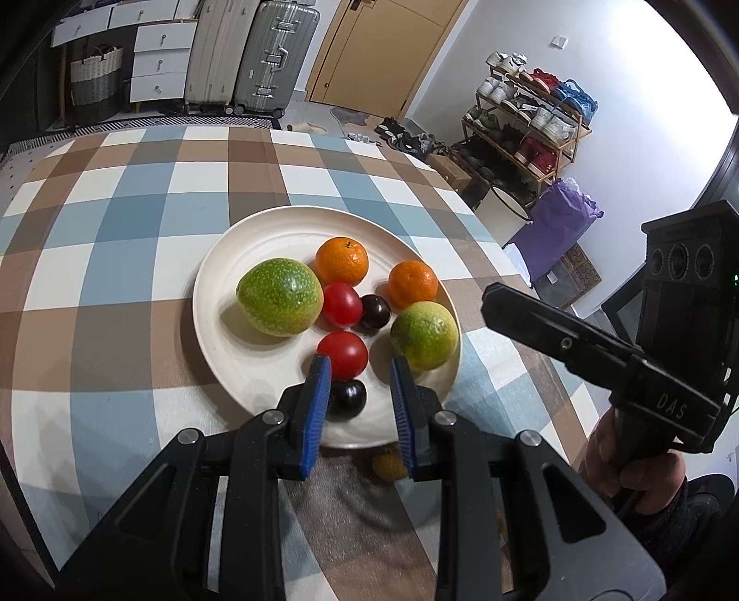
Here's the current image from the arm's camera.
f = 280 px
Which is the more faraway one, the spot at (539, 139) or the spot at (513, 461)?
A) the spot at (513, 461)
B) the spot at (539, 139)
B
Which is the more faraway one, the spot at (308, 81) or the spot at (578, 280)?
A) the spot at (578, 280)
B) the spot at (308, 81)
B
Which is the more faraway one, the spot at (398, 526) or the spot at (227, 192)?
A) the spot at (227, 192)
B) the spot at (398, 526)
A
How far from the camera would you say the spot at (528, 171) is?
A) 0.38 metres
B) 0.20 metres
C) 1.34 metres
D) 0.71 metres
C
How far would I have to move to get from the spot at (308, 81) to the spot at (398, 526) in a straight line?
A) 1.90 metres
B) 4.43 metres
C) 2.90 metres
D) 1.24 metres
C
